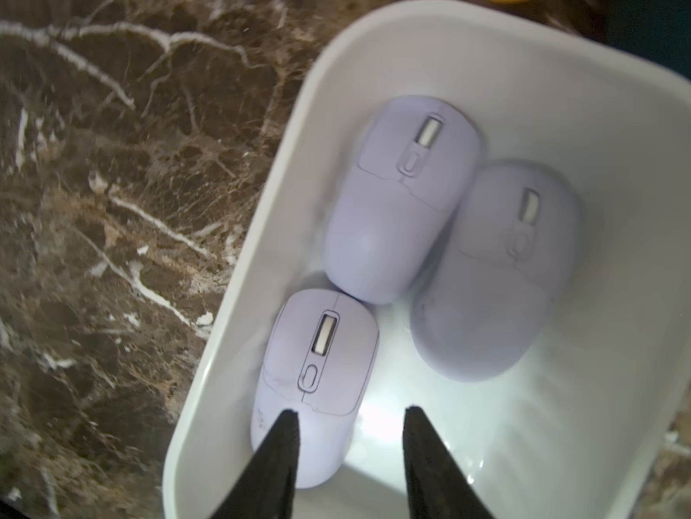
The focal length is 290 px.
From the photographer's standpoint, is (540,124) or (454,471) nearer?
(454,471)

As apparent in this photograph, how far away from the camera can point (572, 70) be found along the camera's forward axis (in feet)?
0.350

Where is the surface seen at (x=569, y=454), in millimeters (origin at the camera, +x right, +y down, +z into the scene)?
(101, 82, 129)

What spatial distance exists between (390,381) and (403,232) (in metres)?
0.089

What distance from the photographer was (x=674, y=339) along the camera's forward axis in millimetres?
99

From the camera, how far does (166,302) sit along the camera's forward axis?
7.83 inches

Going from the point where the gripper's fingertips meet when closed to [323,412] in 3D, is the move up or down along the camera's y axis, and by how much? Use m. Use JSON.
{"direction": "down", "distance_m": 0.021}

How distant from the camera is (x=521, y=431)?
164 millimetres

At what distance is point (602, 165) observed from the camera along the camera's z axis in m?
0.128

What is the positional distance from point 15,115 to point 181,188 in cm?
14.4

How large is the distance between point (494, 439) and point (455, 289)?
96 mm

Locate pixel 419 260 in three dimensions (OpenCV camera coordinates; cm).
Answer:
(3.8, 0.0, 14.7)

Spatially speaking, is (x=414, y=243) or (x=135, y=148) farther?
(x=135, y=148)

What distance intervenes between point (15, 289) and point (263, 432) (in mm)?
218

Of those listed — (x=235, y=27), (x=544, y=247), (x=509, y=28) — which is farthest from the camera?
(x=235, y=27)

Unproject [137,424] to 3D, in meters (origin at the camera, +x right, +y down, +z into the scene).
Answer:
(-0.143, 0.106, 0.203)

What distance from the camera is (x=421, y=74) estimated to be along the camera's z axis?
0.137m

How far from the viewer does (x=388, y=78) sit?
14.0cm

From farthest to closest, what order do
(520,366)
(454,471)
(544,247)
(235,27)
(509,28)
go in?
1. (235,27)
2. (520,366)
3. (544,247)
4. (509,28)
5. (454,471)

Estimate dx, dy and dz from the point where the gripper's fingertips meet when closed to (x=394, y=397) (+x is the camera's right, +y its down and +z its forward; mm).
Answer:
(28, 28, 81)

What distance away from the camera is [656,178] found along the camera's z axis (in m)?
0.110

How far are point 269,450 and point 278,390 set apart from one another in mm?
81

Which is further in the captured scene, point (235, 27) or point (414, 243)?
point (235, 27)

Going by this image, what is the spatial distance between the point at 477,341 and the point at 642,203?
3.39 inches

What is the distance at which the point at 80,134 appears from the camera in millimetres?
208

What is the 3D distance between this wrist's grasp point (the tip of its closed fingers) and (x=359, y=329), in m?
0.067

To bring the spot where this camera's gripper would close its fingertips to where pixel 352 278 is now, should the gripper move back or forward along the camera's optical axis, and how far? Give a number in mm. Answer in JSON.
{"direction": "forward", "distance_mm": 60}
